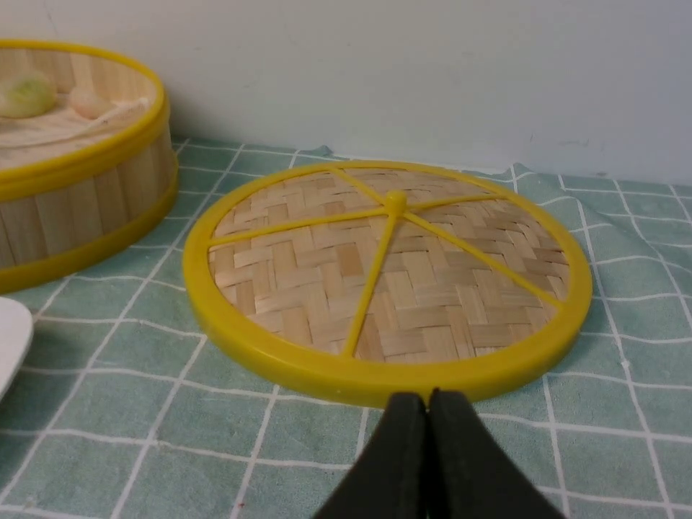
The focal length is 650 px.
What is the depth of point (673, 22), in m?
0.492
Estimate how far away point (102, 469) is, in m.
0.287
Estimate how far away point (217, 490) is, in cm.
28.2
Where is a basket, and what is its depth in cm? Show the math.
Position in the image: (387, 280)
Opposite edges: (185, 284), (590, 284)
Span in pixels = 590 − 185 = 405 px
Actual span ≈ 24.1 cm
Distance from the camera = focal length × actual span / span in pixels = 650 × 24.1 / 405 = 38.7 cm
